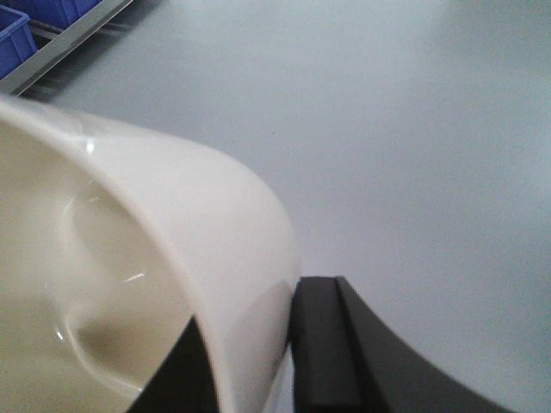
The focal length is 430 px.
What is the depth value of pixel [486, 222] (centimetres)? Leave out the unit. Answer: 124.8
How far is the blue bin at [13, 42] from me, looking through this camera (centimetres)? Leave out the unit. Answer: 156.1
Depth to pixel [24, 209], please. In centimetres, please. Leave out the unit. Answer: 15.0
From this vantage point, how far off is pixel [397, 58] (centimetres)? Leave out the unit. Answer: 179.5
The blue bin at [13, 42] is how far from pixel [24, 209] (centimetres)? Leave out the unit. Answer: 174.4
